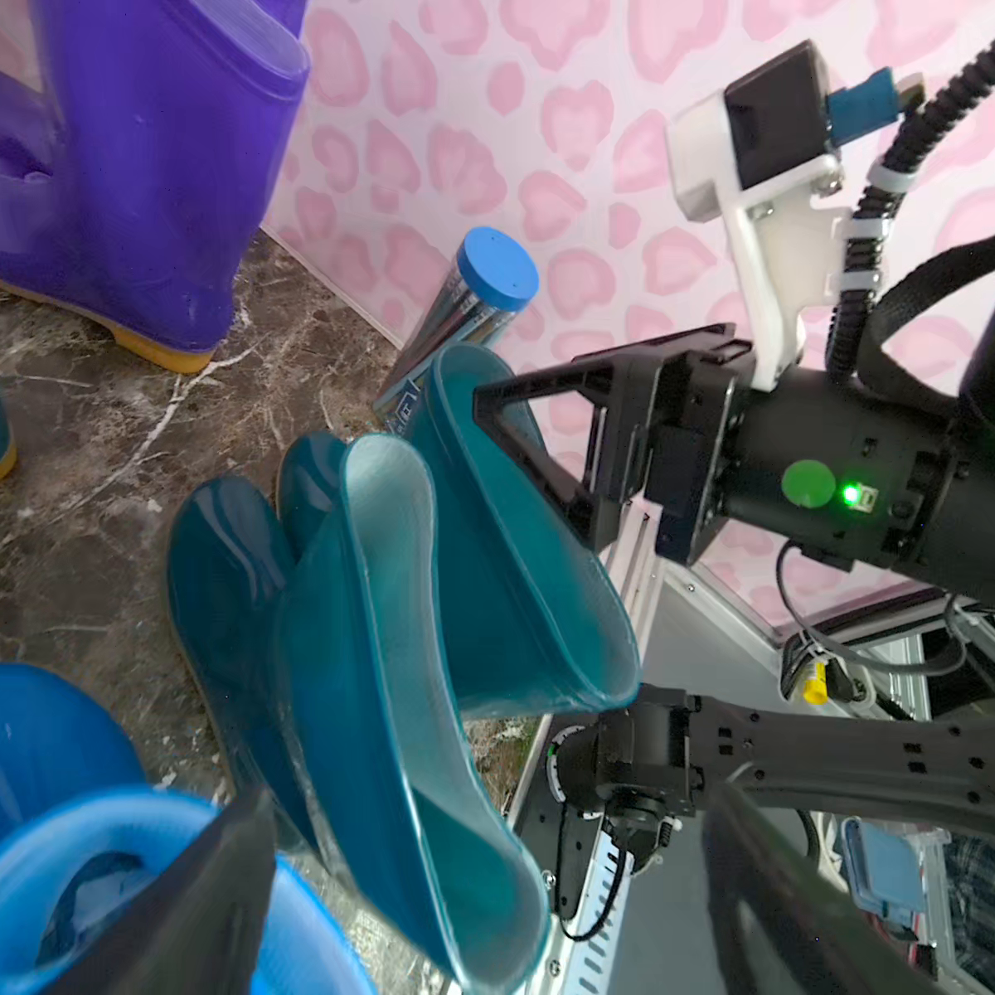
Would you need to subtract from the purple rain boot @ (103, 184)'s x-coordinate to reach the centre's x?
Answer: no
If this photo were printed on thin paper and viewed from the printed side, on which side would the purple rain boot @ (103, 184) be: right or left?
Answer: left
